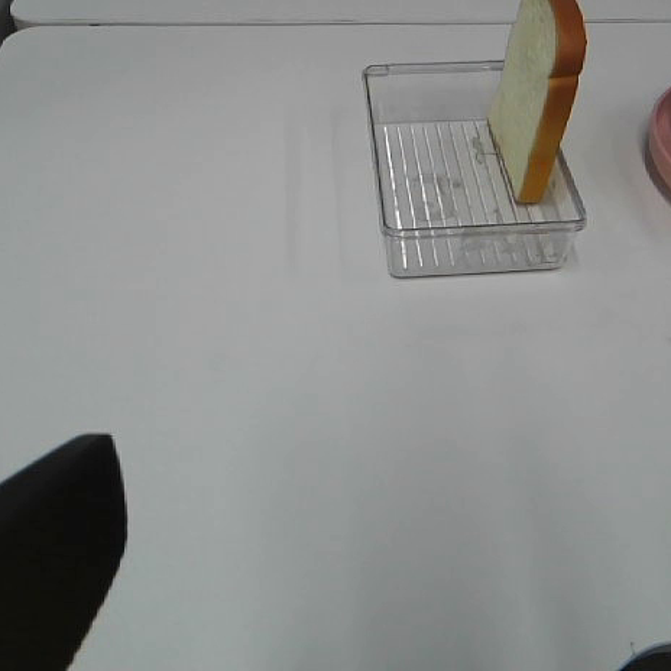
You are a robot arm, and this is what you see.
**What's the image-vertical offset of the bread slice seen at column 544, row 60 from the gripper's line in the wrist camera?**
up 1.9 in

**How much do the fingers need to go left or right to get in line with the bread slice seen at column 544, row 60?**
right 3.7 in

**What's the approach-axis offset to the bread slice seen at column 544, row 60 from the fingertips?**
approx. 15.2 in

